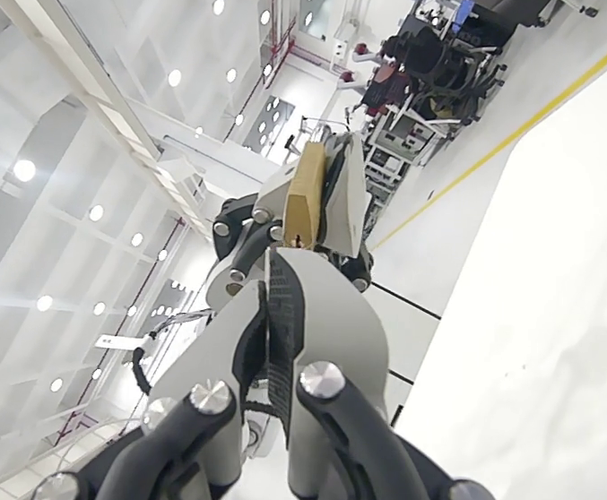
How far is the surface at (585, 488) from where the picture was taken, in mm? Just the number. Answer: 254
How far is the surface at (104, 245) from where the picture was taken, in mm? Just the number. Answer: 5897
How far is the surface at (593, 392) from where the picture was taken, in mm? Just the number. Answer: 290
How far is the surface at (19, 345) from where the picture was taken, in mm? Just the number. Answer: 4798
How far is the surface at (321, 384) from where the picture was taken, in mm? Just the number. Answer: 83
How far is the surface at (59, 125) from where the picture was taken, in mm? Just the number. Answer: 4288
